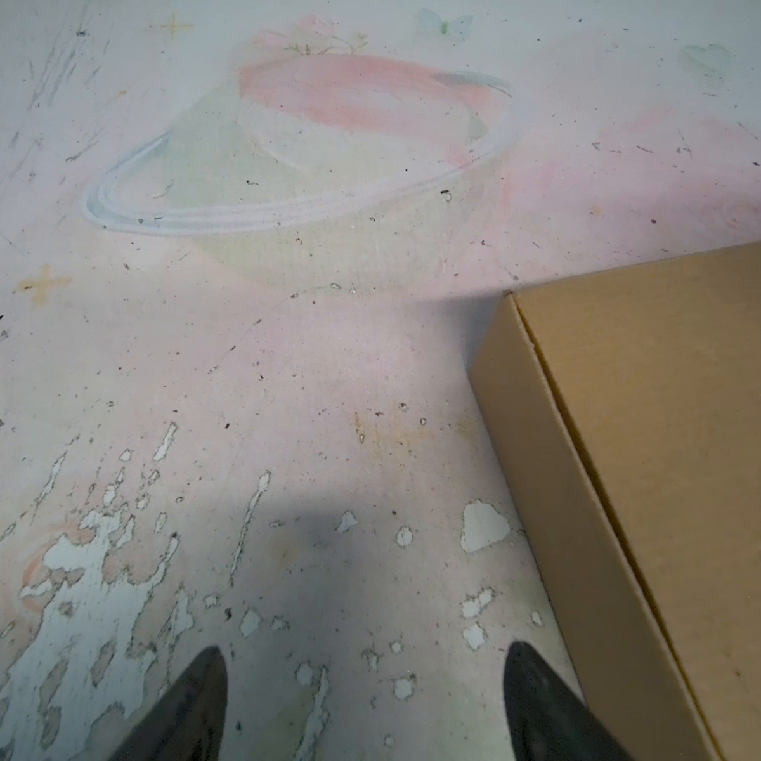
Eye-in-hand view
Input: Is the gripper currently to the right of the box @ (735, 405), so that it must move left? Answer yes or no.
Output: No.
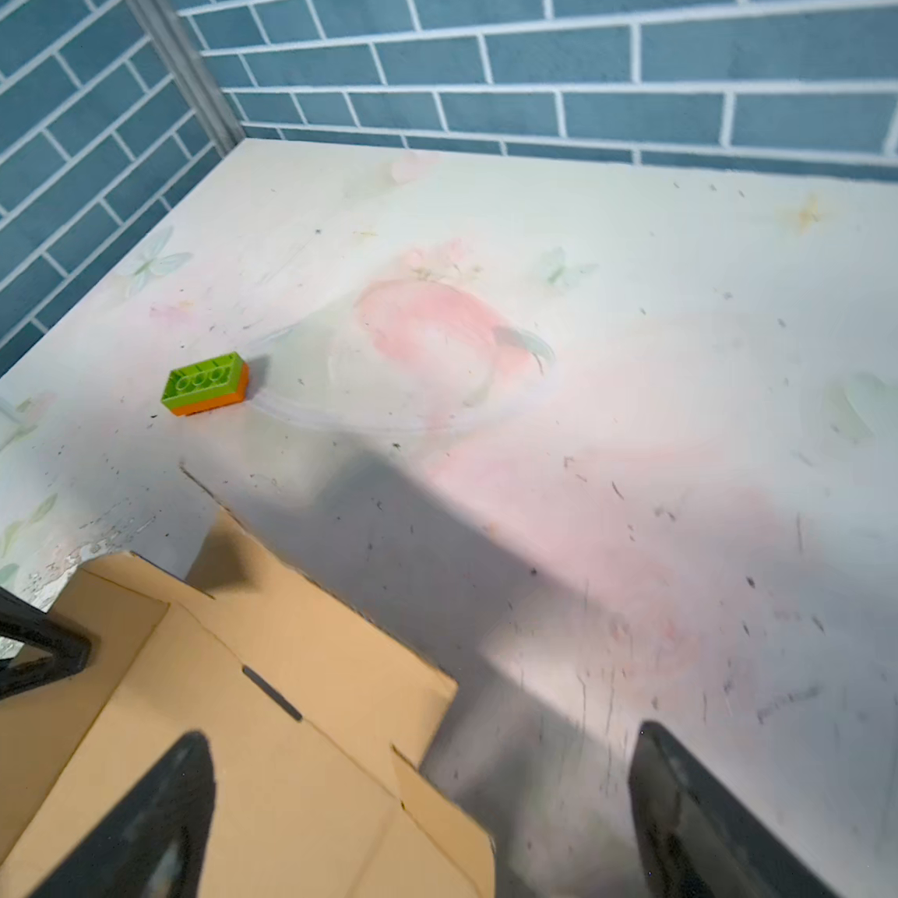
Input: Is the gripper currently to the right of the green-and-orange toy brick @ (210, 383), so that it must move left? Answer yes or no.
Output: Yes.
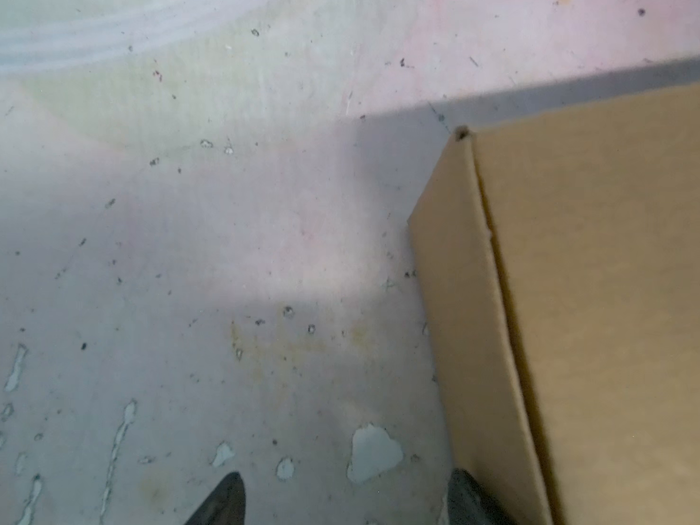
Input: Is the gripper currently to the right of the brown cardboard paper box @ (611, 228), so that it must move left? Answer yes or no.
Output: No.
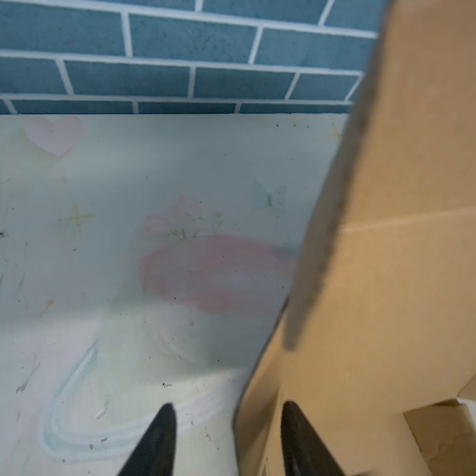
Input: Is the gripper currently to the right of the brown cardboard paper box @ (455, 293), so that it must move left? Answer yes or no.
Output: No.
